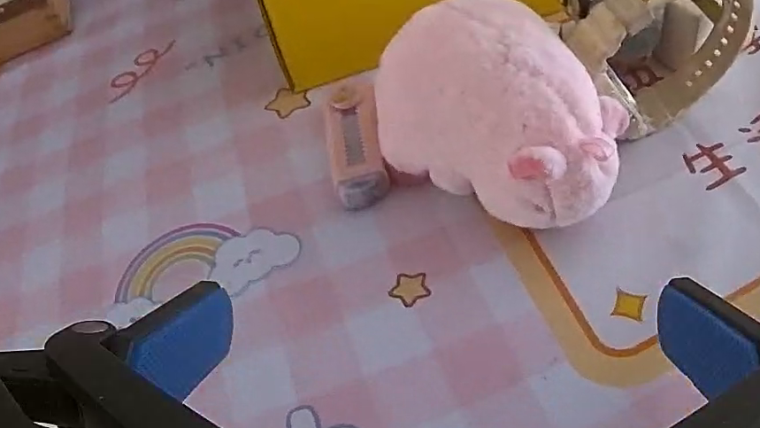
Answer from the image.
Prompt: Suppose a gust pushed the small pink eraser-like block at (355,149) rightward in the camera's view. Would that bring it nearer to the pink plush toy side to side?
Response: yes

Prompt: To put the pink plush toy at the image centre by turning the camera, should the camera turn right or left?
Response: right

